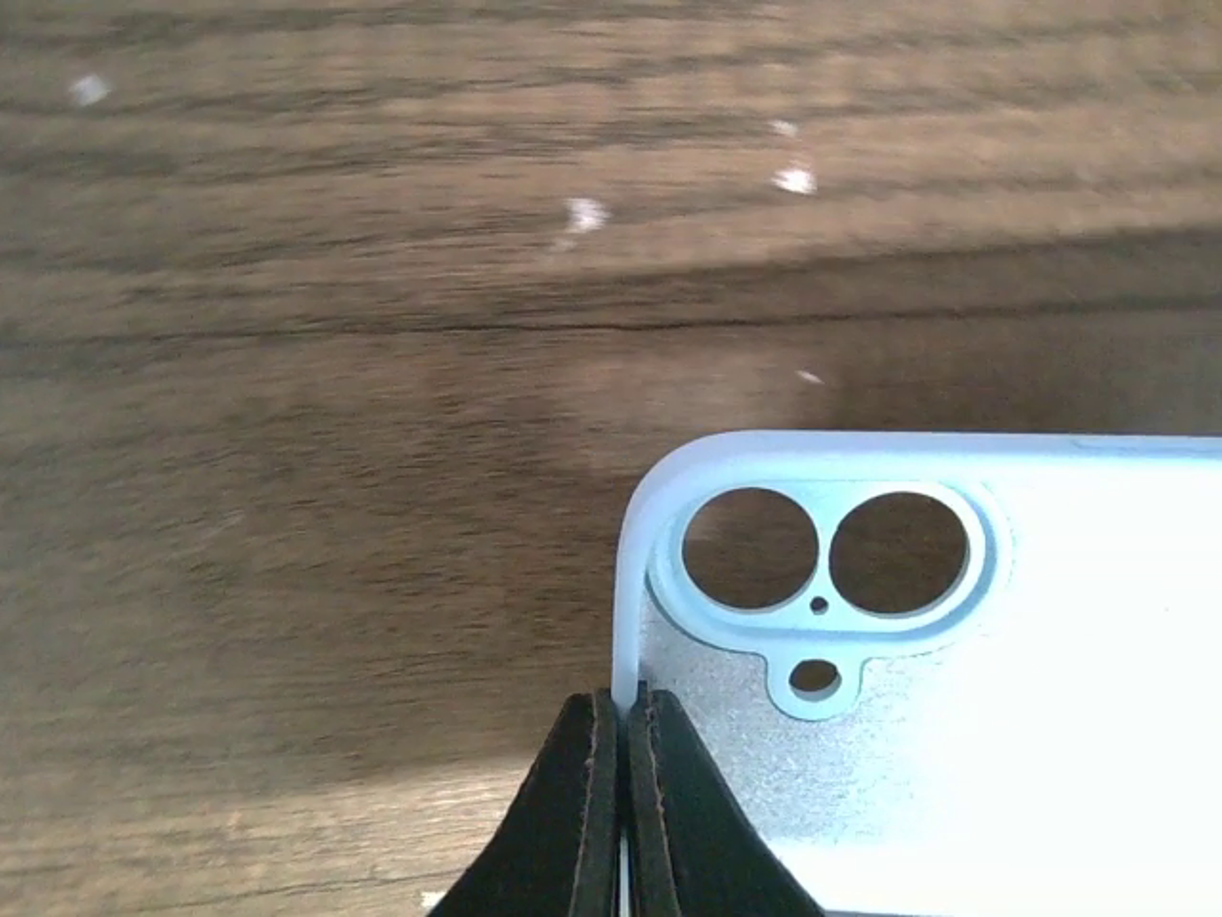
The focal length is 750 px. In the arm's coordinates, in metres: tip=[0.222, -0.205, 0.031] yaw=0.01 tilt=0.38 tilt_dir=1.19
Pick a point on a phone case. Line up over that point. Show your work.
Phone case: at (1007, 753)
Spot straight below the gripper: (600, 671)
Gap right in the picture ≈ 0.068 m
Gap up in the picture ≈ -0.017 m
Picture right, in the arm's axes = (cos(yaw), sin(yaw)) = (cos(0.01), sin(0.01)) = (1.000, 0.010)
Picture up, in the arm's axes = (-sin(yaw), cos(yaw)) = (-0.010, 1.000)
Move = gap right × picture right + gap up × picture up = 0.068 × (1.000, 0.010) + (-0.017) × (-0.010, 1.000) = (0.068, -0.016) m
Goal = tip + move = (0.222, -0.205) + (0.068, -0.016) = (0.290, -0.221) m
Length of the move = √(0.068² + (-0.016)²) = 0.070 m
Lined up before the move (within 0.02 m)? 0.070 ≥ 0.02, so no
